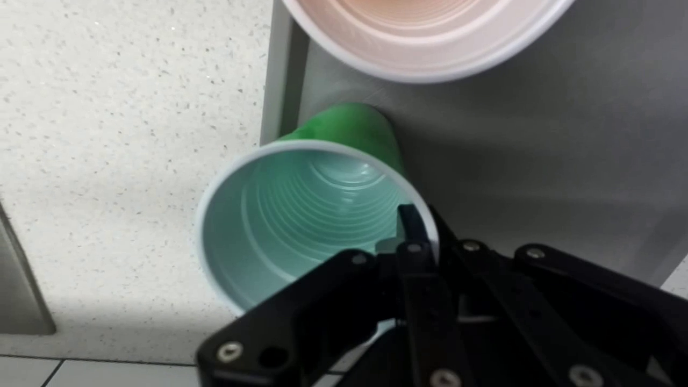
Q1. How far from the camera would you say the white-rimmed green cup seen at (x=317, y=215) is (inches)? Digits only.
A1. 8.8

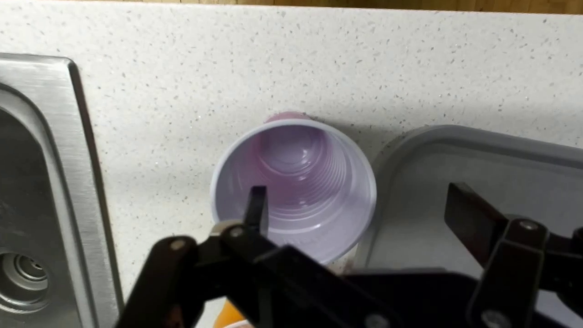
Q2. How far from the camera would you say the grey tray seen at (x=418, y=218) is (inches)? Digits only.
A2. 12.6

